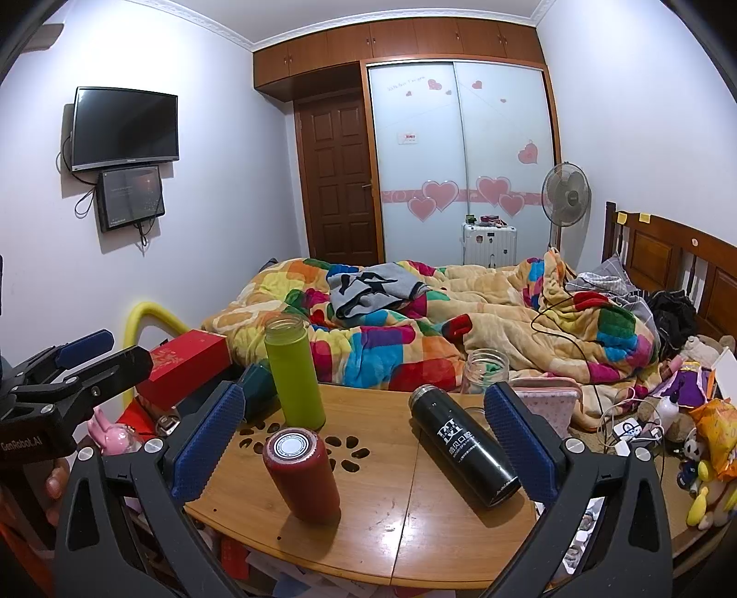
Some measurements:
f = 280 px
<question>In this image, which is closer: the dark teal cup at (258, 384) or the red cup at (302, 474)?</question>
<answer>The red cup</answer>
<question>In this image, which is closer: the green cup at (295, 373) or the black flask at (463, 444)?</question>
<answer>The black flask</answer>
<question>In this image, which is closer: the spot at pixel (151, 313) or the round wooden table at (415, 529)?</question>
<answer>The round wooden table at (415, 529)</answer>
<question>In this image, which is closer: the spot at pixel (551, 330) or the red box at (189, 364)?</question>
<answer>The red box at (189, 364)</answer>
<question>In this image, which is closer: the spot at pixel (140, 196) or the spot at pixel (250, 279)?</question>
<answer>The spot at pixel (140, 196)</answer>
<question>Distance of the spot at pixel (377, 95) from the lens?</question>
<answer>Approximately 1875 mm</answer>
